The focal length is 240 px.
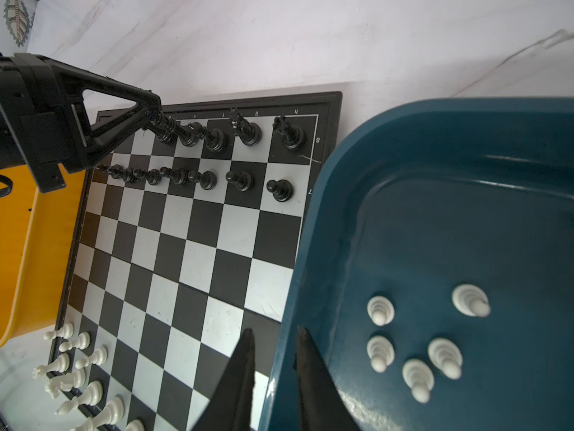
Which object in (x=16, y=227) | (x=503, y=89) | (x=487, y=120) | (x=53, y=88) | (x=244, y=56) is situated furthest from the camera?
(x=16, y=227)

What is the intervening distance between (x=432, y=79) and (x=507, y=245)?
4.24 inches

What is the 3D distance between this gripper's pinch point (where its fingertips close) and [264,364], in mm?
96

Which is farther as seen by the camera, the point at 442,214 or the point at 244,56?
the point at 244,56

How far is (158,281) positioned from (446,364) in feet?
0.735

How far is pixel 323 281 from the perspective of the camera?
0.154 meters

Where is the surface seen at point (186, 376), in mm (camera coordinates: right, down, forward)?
(-85, 126, 202)

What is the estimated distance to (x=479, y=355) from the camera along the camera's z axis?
145 mm

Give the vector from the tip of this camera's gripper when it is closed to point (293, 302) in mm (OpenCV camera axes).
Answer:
(10, -6, 27)

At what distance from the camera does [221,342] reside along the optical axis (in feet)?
0.628

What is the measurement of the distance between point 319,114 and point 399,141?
2.59 inches

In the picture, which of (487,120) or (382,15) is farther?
(382,15)

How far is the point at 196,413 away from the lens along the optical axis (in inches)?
7.68

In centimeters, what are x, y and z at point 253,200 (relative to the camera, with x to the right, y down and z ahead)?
(-2.8, -1.2, 19.1)

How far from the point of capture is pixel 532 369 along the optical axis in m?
0.136

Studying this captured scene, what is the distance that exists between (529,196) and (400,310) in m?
0.092

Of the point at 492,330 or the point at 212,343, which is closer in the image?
the point at 492,330

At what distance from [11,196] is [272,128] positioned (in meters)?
0.428

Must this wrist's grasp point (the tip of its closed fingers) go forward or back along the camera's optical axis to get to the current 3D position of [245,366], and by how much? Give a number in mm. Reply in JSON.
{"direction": "back", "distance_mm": 23}

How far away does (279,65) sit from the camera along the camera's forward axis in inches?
8.51

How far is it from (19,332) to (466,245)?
1.452ft

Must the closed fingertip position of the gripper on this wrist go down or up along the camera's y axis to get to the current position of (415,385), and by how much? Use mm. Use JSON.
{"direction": "down", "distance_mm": 39}

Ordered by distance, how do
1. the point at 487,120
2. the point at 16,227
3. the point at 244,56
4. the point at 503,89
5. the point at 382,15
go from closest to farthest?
the point at 487,120
the point at 503,89
the point at 382,15
the point at 244,56
the point at 16,227

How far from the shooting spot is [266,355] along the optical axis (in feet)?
0.579

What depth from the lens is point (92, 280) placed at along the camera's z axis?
26.7 centimetres

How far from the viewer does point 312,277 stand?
135mm

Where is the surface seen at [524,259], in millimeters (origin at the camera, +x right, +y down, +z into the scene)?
(128, 22, 140)
